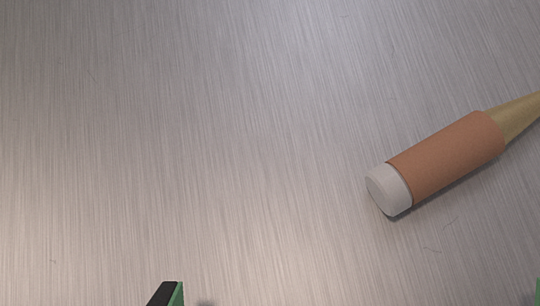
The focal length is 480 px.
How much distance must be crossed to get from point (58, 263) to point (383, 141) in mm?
129

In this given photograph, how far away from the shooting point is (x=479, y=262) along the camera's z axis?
0.160m

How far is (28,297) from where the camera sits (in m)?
0.173

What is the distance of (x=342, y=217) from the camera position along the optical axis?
0.171 m

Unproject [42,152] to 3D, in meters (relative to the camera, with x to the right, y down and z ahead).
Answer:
(-0.093, 0.000, 0.194)

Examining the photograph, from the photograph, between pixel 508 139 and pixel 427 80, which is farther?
pixel 427 80

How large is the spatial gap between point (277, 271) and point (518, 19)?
0.139 meters

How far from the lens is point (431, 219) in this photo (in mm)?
167

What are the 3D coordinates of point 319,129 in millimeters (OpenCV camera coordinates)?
(19, -9, 184)

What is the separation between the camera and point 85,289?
172 mm

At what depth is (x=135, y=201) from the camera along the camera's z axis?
0.182 m

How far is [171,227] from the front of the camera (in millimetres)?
177

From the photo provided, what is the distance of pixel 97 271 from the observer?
0.570ft

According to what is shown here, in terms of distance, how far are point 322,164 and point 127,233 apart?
7.7cm

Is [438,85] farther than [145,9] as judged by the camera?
No

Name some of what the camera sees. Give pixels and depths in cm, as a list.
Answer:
- marker (449, 153): 15.7 cm

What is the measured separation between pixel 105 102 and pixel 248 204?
0.077 meters
